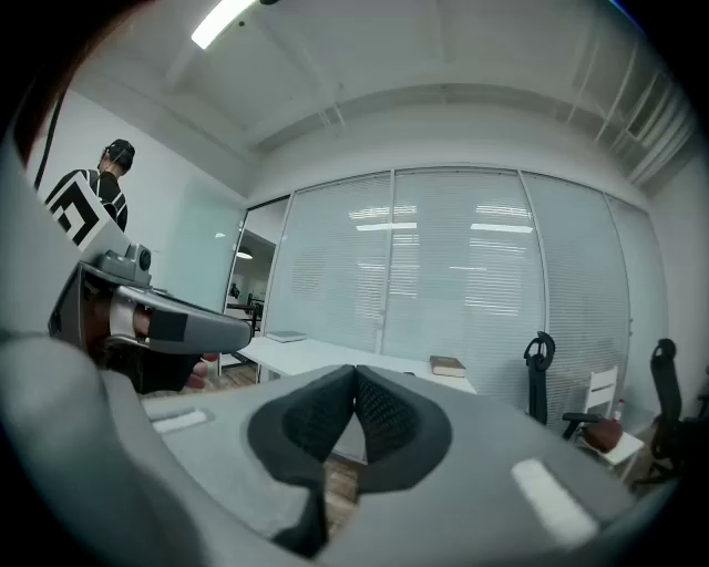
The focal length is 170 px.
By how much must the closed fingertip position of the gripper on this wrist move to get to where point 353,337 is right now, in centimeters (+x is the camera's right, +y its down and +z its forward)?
(-0.5, 34.6, 103.7)

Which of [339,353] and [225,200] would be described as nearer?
[339,353]

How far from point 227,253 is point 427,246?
7.646 feet

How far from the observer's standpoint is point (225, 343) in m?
0.10

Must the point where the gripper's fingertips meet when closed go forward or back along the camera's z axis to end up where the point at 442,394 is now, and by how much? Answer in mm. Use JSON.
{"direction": "back", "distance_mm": 39}

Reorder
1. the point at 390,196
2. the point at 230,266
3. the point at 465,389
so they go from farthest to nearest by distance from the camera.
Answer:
the point at 230,266, the point at 390,196, the point at 465,389

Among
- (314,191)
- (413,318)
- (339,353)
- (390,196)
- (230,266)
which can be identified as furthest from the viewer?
(230,266)

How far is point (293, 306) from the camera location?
138.7cm

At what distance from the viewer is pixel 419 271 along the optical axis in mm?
1089

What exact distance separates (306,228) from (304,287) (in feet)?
1.91

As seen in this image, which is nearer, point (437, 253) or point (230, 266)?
point (437, 253)

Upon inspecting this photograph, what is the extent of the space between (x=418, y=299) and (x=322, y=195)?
4.409 ft

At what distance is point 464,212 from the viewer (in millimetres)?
1048

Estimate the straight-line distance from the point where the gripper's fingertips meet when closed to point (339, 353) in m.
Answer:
0.92

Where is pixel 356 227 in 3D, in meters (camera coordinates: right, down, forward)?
(0.004, -0.441, 1.344)

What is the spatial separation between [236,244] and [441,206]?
8.013ft

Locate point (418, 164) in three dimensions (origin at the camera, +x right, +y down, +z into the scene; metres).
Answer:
(0.541, -1.009, 1.226)

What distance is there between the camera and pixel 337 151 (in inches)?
65.30

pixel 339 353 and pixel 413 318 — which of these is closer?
pixel 339 353

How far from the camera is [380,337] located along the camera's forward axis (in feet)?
3.50

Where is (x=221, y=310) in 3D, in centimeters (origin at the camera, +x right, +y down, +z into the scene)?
(-174.2, 38.6, 180.4)

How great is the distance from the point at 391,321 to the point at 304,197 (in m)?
1.54

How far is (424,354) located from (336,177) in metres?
1.72

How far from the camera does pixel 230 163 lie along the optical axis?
5.926 ft

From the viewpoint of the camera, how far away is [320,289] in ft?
4.35

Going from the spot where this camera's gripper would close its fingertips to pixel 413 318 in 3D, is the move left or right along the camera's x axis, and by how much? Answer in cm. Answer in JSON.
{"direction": "right", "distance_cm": 38.3}

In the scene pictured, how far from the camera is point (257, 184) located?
6.981 feet
